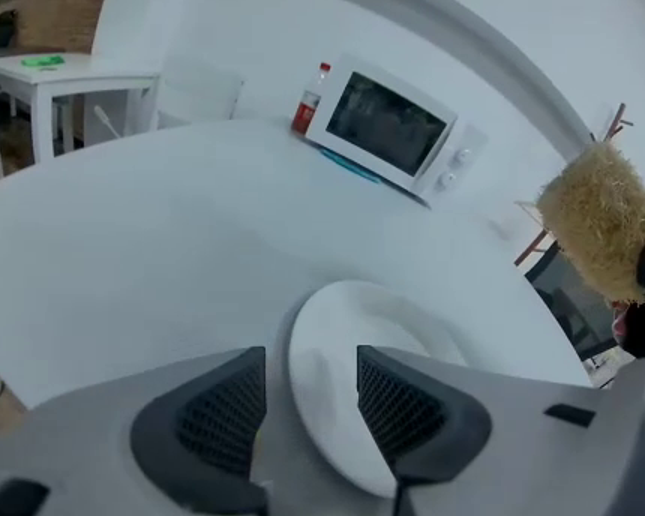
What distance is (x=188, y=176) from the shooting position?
0.218m

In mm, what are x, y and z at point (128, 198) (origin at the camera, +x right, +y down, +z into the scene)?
(-168, -49, 154)

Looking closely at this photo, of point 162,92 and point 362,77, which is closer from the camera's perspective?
point 362,77

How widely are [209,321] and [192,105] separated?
2.981ft

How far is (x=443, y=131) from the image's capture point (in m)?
0.480

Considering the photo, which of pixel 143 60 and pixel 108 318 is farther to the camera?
pixel 143 60

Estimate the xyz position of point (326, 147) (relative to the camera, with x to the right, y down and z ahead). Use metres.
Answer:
(0.012, -0.301, 0.574)

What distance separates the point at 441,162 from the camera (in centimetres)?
51.7

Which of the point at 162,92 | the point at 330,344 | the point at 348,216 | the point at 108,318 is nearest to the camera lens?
the point at 108,318

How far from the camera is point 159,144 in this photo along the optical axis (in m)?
0.239

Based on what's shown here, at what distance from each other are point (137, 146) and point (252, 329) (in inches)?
10.78

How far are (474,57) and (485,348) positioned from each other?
3.752ft

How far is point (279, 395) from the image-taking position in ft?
0.368

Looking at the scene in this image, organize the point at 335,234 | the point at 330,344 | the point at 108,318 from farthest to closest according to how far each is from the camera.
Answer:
the point at 335,234, the point at 330,344, the point at 108,318

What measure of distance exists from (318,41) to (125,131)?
1.083 metres

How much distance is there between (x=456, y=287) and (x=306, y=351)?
0.284 m

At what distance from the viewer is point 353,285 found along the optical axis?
184 mm

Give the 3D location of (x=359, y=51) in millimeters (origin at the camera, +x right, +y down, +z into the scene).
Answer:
(162, -850, 720)

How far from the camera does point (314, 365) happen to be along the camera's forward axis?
0.129 meters

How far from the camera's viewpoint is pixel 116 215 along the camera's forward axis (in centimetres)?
13.6

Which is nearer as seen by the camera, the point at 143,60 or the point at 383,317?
the point at 383,317

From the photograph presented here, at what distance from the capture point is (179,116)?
0.685m

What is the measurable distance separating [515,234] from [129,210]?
5.155ft
